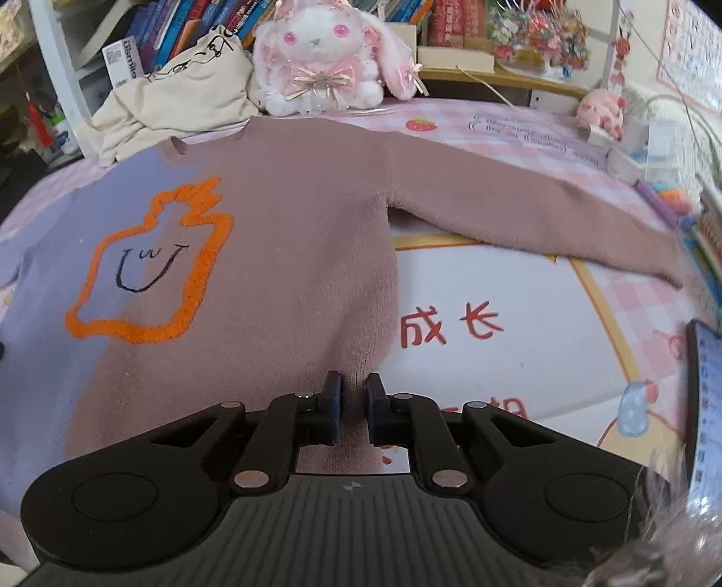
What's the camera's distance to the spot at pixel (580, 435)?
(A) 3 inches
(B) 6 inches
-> B
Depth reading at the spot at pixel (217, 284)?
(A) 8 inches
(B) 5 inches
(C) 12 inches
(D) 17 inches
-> A
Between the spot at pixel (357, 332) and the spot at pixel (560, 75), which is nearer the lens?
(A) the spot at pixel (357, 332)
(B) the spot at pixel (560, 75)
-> A
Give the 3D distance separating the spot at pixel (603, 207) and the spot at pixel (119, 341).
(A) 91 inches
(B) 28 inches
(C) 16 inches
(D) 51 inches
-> C
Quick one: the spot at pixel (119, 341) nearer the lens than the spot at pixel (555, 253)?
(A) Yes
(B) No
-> A
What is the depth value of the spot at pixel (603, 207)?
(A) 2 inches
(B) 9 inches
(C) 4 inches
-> B
